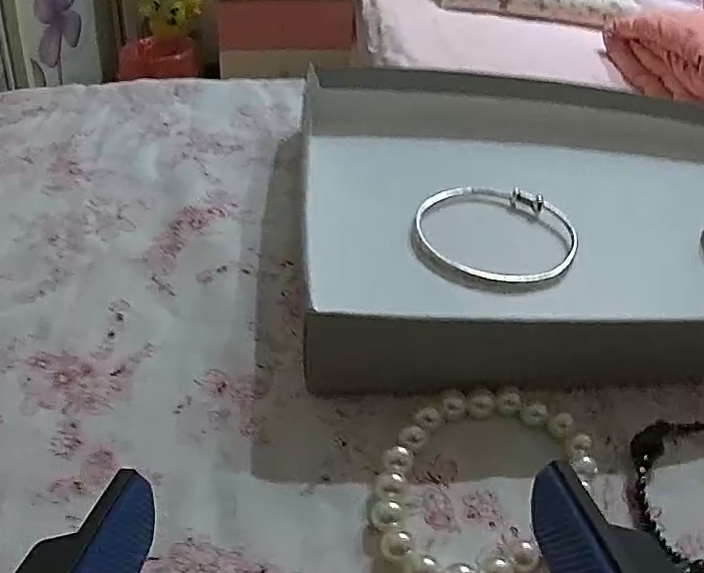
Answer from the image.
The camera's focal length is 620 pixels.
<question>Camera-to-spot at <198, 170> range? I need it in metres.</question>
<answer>0.303m</answer>
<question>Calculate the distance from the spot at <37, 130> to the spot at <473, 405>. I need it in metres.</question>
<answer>0.310m</answer>
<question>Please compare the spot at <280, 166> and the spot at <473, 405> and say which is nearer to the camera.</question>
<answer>The spot at <473, 405></answer>
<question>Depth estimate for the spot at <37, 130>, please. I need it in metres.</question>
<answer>0.342m</answer>
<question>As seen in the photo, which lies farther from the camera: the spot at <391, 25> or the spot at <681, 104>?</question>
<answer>The spot at <391, 25></answer>
